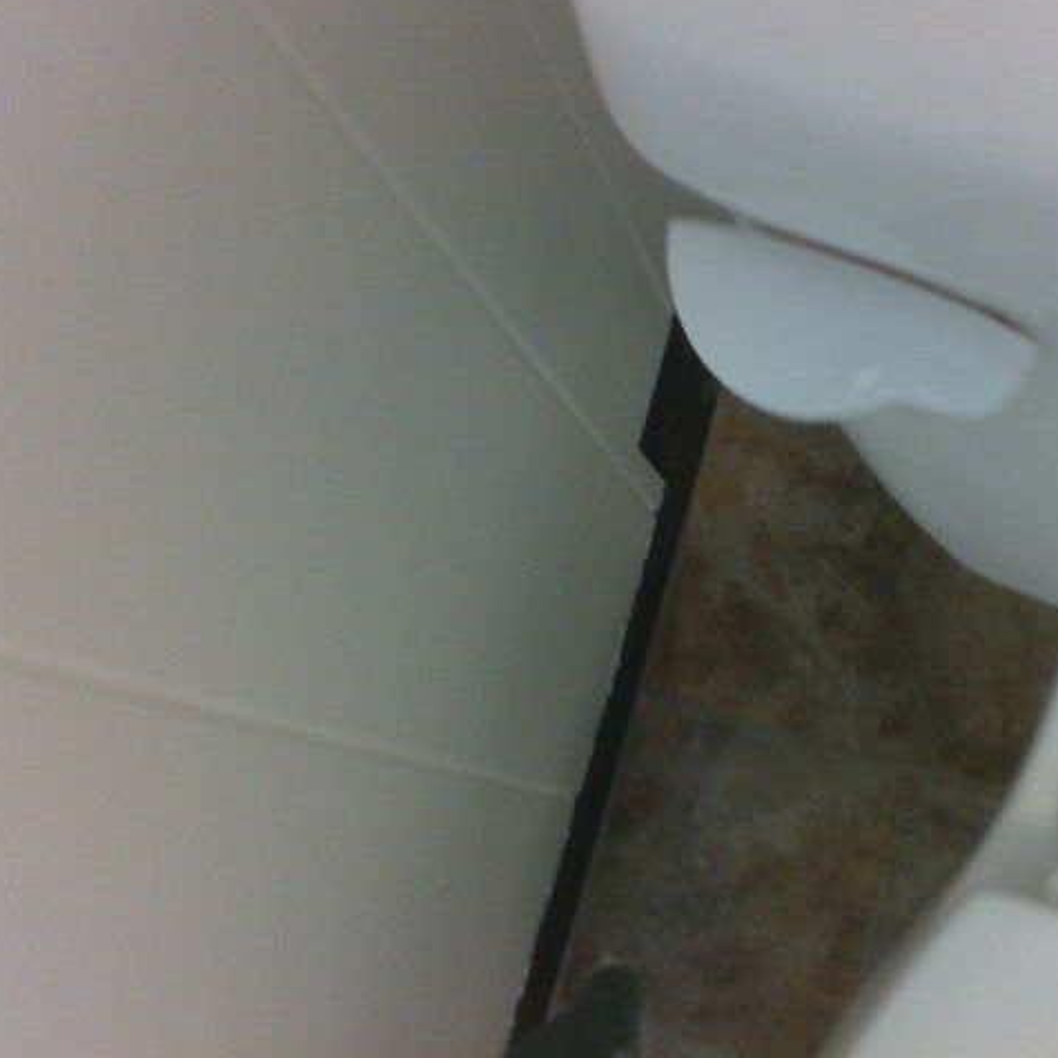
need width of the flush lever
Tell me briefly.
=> Around 0.031 metres across.
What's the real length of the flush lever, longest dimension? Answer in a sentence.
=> I'd put the flush lever at 0.068 metres.
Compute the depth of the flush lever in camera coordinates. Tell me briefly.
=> Depth: 0.253 metres.
